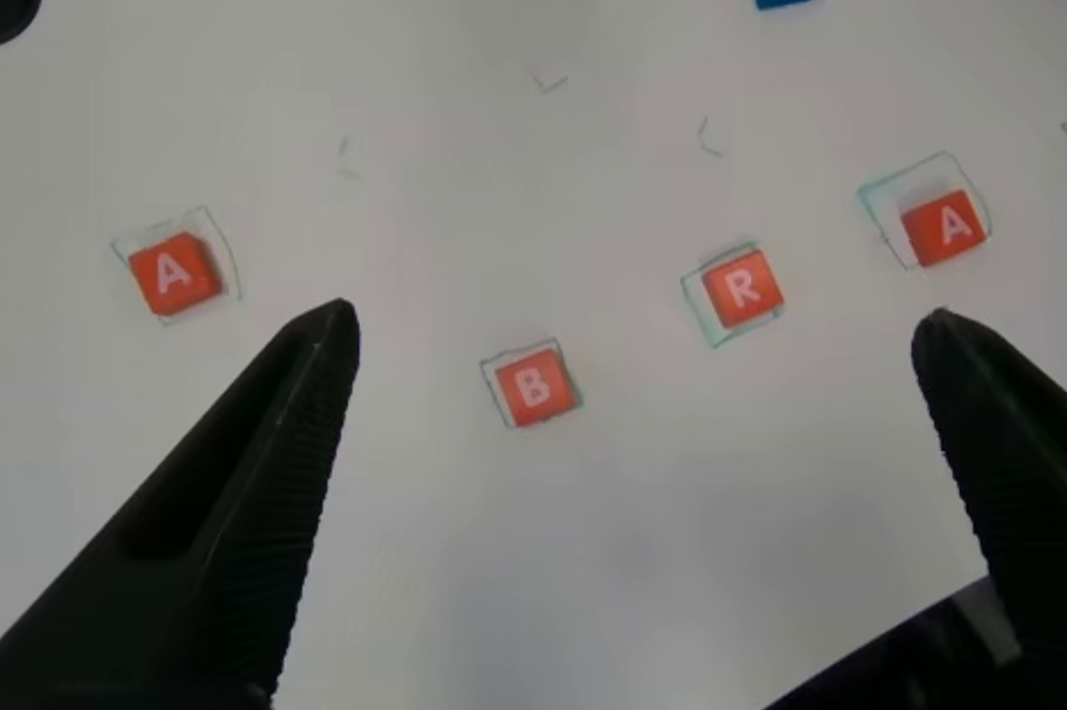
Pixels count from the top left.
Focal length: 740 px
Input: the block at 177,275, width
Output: About 3.3 centimetres.
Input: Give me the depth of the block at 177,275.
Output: About 34.6 centimetres.
